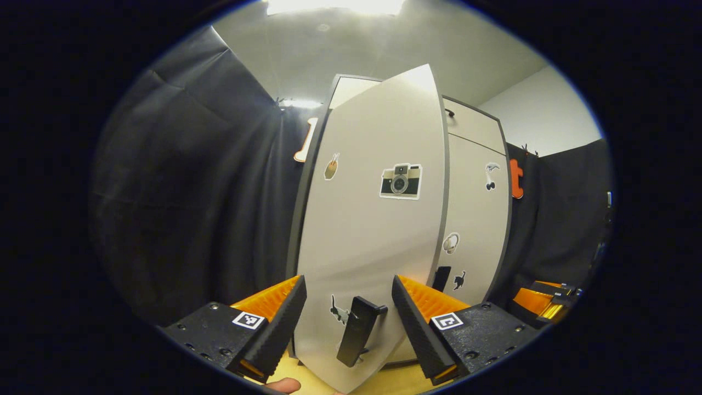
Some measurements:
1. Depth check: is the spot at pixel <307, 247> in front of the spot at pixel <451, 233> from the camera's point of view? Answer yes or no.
yes
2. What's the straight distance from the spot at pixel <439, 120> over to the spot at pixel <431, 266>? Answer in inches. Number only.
5.6
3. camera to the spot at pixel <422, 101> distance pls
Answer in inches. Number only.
5.9
